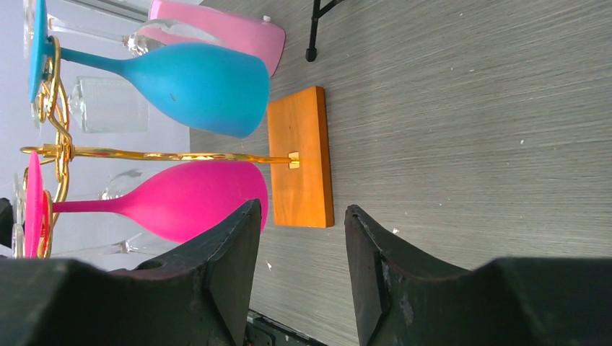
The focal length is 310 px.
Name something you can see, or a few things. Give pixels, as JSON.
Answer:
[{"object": "magenta glass", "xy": [188, 198]}]

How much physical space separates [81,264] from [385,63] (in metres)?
0.419

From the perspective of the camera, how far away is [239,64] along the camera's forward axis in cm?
27.8

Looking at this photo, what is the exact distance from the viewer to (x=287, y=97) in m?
0.510

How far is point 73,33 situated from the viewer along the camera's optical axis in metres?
0.718

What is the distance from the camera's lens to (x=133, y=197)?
0.794 feet

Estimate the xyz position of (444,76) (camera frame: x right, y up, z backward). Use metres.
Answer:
(0.155, 0.110, -0.352)

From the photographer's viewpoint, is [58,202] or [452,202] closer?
[58,202]

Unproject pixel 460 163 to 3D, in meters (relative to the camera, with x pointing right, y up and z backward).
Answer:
(0.168, 0.012, -0.341)

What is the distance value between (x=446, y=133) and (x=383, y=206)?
0.120 m

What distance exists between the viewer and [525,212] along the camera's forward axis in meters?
0.299

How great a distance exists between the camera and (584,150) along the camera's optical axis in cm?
26.8

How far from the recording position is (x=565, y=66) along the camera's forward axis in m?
0.276

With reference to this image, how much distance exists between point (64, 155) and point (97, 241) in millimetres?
565

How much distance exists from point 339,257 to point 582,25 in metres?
0.373

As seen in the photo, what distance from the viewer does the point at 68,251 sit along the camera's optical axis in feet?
2.262

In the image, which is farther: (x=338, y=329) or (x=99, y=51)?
(x=99, y=51)

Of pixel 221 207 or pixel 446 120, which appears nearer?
pixel 221 207
